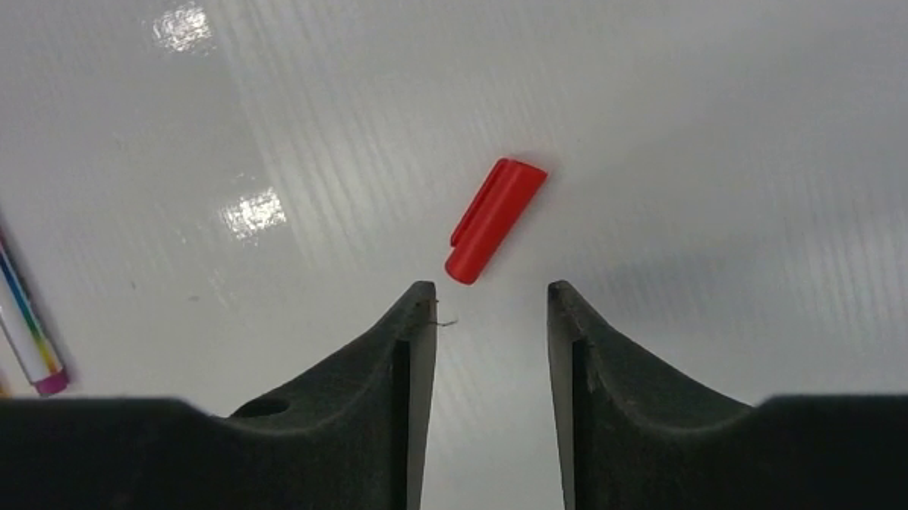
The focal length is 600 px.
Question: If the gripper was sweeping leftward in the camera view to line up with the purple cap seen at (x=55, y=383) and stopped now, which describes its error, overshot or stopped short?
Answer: stopped short

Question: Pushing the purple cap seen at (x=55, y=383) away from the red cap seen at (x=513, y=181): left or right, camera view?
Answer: left

